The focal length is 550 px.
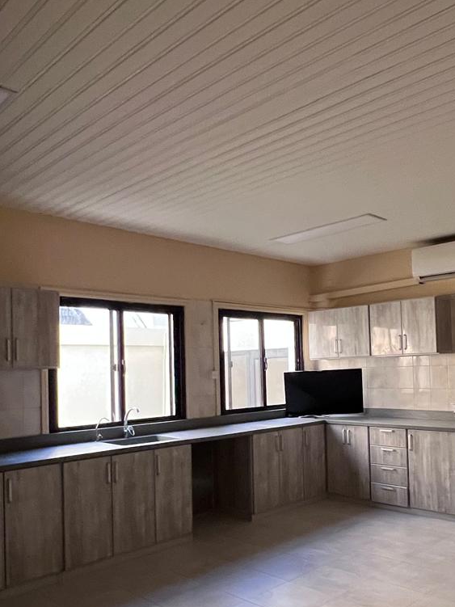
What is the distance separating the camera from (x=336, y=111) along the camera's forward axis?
291cm

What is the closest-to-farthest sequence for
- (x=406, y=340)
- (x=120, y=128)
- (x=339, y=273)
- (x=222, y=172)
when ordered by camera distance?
(x=120, y=128)
(x=222, y=172)
(x=406, y=340)
(x=339, y=273)

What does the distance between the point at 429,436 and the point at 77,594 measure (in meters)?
3.27

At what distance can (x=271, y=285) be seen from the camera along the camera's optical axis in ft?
21.2

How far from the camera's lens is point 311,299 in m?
6.87

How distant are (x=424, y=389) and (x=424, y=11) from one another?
14.0 ft

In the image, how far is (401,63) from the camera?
97.3 inches

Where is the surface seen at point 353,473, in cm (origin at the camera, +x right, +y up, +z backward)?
(133, -180, -556)

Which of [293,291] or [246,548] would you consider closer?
[246,548]

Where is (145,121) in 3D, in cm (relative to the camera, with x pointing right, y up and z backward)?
(-41, 91, -300)

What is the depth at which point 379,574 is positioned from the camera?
3.57 meters

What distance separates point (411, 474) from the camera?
16.6 feet

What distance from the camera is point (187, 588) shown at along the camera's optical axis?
353 centimetres

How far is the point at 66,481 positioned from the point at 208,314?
2.40 metres

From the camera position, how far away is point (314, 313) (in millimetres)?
6603

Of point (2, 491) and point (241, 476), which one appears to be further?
point (241, 476)

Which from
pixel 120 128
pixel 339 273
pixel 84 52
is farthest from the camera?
pixel 339 273

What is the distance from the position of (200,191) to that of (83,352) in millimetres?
1792

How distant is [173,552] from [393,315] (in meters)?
3.20

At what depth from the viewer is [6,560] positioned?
3519 mm

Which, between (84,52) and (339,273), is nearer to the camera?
(84,52)

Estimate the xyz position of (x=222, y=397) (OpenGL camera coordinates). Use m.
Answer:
(-0.03, -1.03, -5.84)

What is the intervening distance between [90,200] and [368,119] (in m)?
2.22
